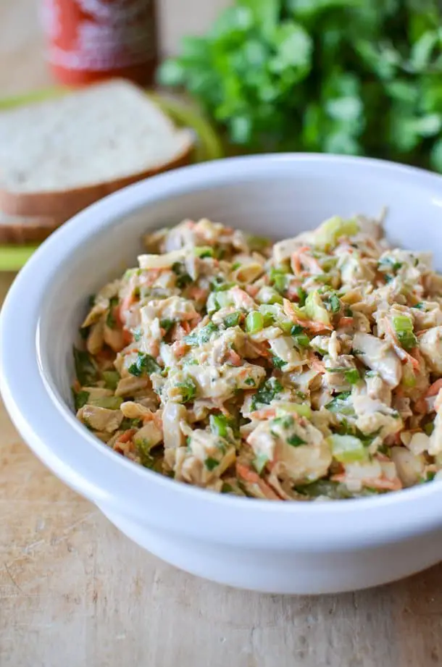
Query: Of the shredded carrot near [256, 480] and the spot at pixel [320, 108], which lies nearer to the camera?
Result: The shredded carrot near [256, 480]
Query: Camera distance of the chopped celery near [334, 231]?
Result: Around 18.6 in
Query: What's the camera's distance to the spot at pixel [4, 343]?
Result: Around 16.2 in
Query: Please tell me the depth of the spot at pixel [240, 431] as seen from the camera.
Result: Around 15.6 in
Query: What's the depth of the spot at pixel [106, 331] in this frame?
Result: Around 17.9 in
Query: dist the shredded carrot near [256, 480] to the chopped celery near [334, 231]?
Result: Around 5.3 in
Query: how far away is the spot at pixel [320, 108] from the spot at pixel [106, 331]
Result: Around 8.0 in
